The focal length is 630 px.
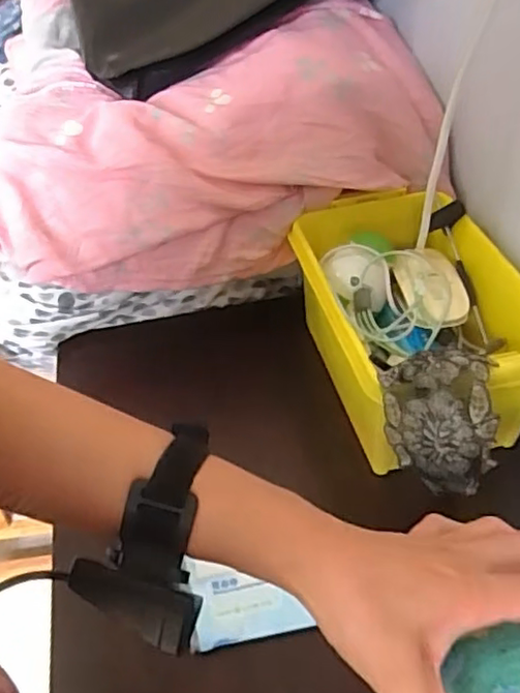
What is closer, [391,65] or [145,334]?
[391,65]

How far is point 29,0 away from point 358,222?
2.220 ft

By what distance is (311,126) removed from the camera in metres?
0.708

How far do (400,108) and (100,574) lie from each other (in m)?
0.618

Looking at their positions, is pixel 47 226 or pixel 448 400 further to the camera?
pixel 47 226

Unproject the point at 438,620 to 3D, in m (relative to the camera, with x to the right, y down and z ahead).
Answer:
(0.082, 0.126, 0.330)

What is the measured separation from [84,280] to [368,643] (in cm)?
51.6

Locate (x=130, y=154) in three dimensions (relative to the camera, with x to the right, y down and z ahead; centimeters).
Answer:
(-14.4, -21.4, 67.1)

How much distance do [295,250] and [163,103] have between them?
23.7cm

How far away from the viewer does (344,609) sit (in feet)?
1.080

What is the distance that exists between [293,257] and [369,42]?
0.986 ft

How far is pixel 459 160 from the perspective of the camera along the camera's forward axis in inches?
28.92

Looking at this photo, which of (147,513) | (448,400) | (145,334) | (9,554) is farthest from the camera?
(9,554)

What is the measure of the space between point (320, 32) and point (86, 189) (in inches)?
14.37

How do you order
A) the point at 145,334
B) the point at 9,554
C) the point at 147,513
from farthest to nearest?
the point at 9,554, the point at 145,334, the point at 147,513

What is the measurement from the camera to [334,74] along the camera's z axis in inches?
28.20

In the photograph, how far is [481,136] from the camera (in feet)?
2.329

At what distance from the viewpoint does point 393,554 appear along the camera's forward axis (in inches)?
13.68

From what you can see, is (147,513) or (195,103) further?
(195,103)

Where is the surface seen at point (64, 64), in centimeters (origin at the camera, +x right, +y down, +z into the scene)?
(-27.1, -39.2, 81.3)

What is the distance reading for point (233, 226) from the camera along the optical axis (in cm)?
71.4

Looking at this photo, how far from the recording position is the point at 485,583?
344mm

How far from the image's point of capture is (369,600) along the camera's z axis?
0.329 metres
